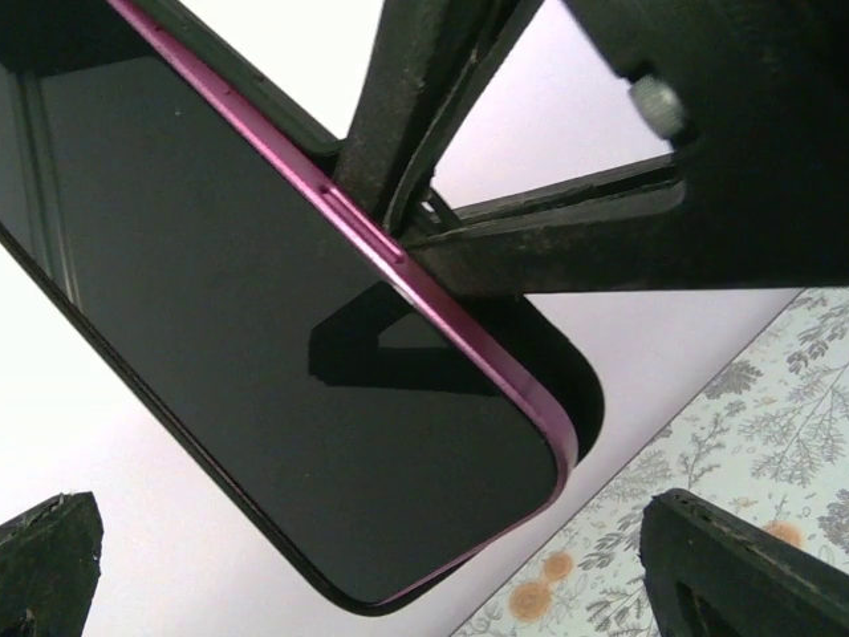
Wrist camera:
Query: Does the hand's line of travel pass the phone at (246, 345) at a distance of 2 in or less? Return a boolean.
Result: true
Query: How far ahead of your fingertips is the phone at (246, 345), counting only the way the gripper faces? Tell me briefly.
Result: The axial distance from the jaws to the phone at (246, 345) is 29 mm.
